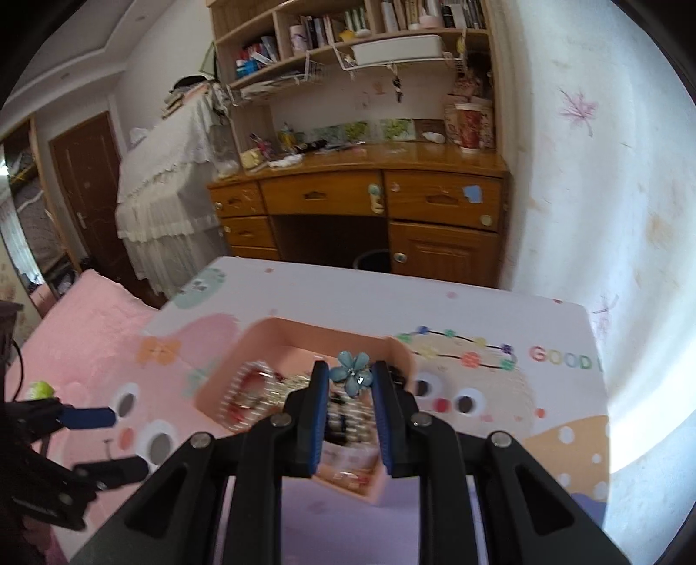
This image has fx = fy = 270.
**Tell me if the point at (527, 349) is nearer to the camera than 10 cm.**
nope

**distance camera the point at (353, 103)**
102 cm

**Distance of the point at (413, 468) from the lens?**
6 cm

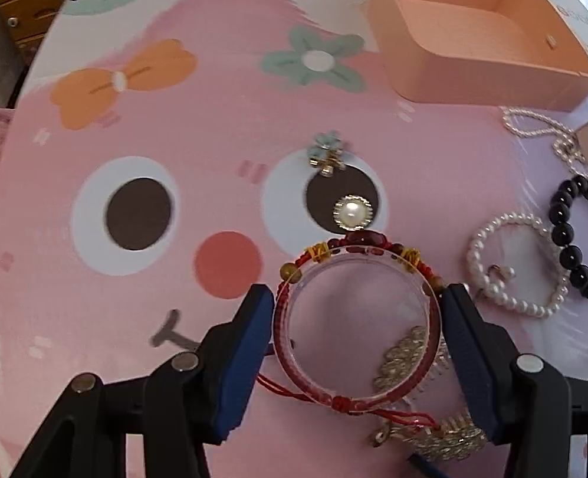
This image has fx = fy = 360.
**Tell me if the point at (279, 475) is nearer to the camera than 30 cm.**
yep

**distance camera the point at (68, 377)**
15 cm

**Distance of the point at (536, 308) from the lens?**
17 cm

